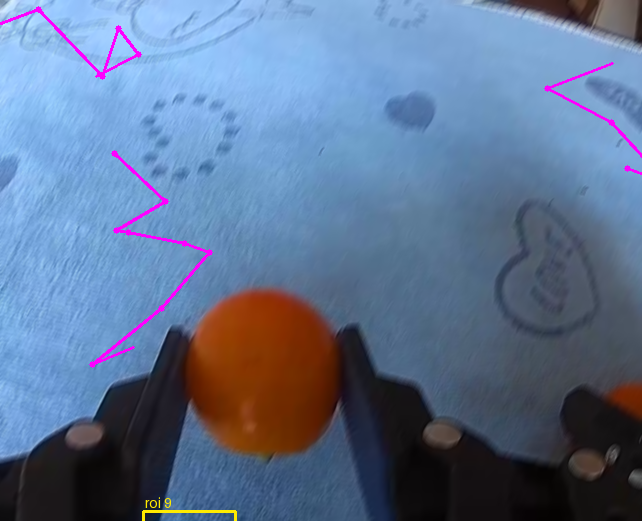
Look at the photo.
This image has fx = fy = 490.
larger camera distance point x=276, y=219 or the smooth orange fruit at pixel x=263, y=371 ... point x=276, y=219
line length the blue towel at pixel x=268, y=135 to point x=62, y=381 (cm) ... 15.5
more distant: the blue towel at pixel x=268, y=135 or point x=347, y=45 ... point x=347, y=45
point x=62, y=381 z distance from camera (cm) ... 14.8
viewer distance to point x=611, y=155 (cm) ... 28.6
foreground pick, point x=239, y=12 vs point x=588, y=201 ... point x=588, y=201
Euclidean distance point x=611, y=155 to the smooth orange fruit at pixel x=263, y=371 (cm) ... 29.2
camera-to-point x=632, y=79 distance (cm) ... 37.9
